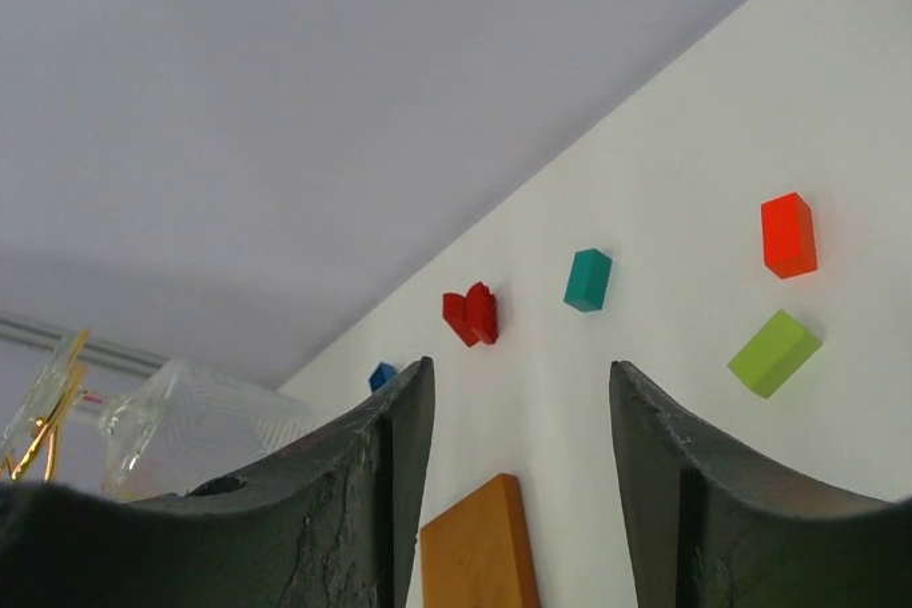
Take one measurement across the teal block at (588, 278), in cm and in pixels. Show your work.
True span ≈ 5.6 cm
Opposite edges: (581, 310), (596, 250)
Span in the image = √((596 − 581)² + (310 − 250)²) = 62 px
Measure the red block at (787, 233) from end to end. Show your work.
True span ≈ 5.4 cm
Opposite edges: (783, 196), (792, 276)
Span in the image = √((792 − 783)² + (276 − 196)²) = 81 px
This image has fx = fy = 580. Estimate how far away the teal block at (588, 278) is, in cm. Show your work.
Distance = focal length × true span / span in the image = 580 × 5.6 / 62 = 52.4 cm
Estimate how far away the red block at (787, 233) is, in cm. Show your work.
Distance = focal length × true span / span in the image = 580 × 5.4 / 81 = 38.7 cm
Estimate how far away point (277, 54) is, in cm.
57.1
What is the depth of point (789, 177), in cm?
42.5
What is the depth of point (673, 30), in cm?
57.3
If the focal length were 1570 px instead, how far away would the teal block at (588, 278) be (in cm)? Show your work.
Distance = focal length × true span / span in the image = 1570 × 5.6 / 62 = 141.8 cm
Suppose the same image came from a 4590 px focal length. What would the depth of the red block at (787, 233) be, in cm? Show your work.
Distance = focal length × true span / span in the image = 4590 × 5.4 / 81 = 306.0 cm
